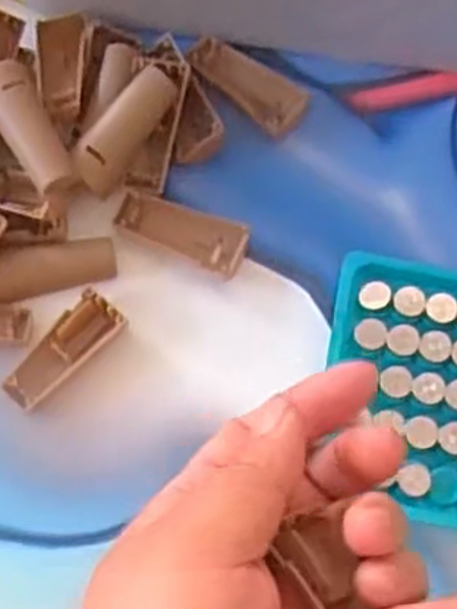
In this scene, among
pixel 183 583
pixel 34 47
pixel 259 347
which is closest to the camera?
pixel 183 583

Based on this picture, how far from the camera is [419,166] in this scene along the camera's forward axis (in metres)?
0.370

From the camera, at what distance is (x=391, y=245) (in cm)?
35.3

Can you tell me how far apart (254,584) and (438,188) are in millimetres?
201

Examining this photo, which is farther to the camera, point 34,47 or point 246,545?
point 34,47

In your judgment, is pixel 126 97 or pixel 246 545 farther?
pixel 126 97

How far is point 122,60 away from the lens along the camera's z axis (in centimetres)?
36.6

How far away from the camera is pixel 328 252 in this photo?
0.352 m

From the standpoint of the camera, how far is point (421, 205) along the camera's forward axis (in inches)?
14.30

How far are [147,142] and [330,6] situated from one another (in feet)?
0.278

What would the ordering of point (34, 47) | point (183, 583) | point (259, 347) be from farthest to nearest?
point (34, 47) → point (259, 347) → point (183, 583)

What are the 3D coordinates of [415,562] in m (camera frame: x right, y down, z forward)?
(0.049, 0.067, 0.241)

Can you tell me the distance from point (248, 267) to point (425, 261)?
6.5cm

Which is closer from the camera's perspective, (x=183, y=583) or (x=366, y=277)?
(x=183, y=583)

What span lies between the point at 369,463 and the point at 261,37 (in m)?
0.201

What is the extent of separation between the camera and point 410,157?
0.372 metres

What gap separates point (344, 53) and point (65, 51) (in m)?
0.110

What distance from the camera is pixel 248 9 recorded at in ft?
1.239

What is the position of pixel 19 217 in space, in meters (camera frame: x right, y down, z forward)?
(-0.075, -0.031, 0.340)

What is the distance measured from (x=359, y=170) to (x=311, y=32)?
59mm

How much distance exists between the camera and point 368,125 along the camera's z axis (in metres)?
0.374

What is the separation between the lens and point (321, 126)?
372mm

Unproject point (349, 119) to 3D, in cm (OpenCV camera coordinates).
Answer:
(4.6, -7.1, 37.4)
